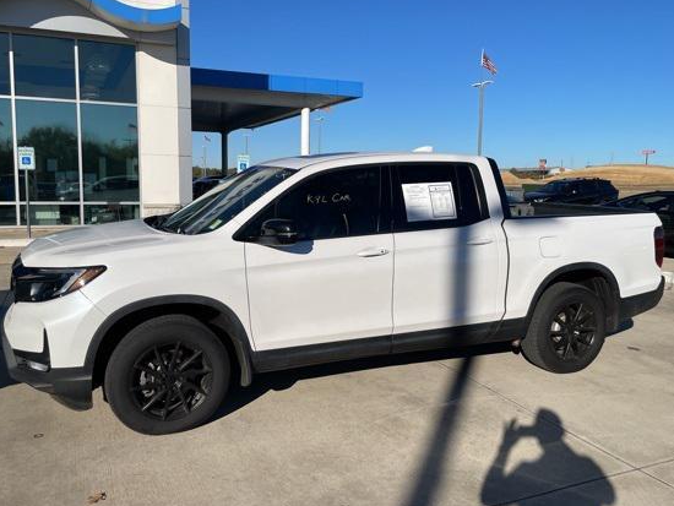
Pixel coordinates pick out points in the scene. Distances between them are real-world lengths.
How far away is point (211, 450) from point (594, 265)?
3455 millimetres

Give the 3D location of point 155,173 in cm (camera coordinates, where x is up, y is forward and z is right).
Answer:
(202, 1559, -460)

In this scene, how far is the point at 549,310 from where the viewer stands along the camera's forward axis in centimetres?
509

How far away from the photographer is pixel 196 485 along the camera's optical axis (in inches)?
132

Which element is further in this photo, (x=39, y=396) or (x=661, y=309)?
(x=661, y=309)

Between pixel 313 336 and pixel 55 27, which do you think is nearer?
pixel 313 336

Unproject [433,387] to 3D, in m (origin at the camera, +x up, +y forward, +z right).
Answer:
(-1.06, 4.88, 0.75)

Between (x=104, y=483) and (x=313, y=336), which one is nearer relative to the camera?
(x=104, y=483)

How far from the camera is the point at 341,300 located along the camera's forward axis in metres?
4.26

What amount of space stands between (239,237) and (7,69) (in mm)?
13139

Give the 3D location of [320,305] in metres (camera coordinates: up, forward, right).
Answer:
(-0.36, 4.20, -0.11)

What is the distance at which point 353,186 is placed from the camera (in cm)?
445

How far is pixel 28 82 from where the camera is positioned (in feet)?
47.6

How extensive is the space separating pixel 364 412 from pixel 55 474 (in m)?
1.99

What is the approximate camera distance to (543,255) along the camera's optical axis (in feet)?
16.4

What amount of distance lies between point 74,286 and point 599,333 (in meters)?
4.19

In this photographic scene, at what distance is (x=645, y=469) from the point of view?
364 cm

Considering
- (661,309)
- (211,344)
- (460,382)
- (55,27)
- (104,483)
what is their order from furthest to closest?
(55,27), (661,309), (460,382), (211,344), (104,483)

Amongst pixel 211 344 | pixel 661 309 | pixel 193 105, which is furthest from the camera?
pixel 193 105

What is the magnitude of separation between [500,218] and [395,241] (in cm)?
100

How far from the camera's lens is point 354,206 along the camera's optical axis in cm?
442

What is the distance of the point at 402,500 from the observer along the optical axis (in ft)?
10.7

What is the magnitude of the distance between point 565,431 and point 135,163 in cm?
1365
